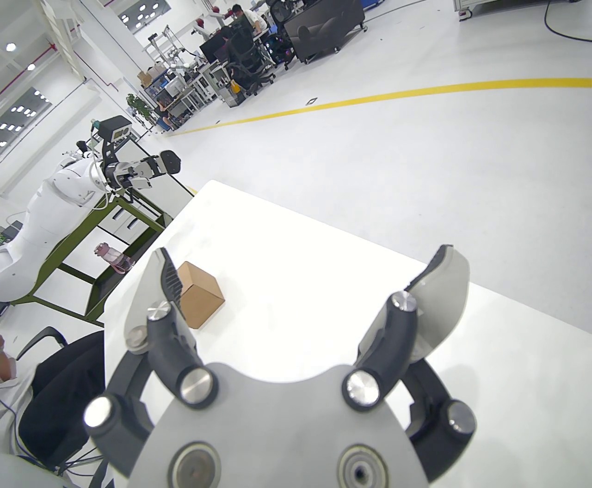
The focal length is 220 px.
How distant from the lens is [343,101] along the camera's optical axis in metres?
2.081

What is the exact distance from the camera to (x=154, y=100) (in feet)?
14.897

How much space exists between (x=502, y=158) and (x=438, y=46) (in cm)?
167.5

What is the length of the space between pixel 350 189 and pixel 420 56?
168.0 centimetres

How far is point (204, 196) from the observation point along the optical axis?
2.580ft

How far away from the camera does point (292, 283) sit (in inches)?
14.60

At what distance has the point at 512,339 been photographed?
190 millimetres

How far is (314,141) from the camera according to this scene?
6.229 feet

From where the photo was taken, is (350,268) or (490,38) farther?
(490,38)

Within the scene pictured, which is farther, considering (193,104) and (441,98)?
(193,104)

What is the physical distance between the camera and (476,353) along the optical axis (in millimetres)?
199

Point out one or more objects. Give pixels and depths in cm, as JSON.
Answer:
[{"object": "big dark screen", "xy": [323, 22], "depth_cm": 276.6}]

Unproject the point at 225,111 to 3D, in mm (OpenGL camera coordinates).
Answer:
(-1281, 2270, -4099)

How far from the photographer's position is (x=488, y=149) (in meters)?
1.008

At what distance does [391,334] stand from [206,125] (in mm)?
4834

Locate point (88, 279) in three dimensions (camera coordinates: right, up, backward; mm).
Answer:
(-1137, -271, -1145)

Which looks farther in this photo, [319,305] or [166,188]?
[166,188]

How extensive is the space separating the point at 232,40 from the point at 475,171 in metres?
3.748
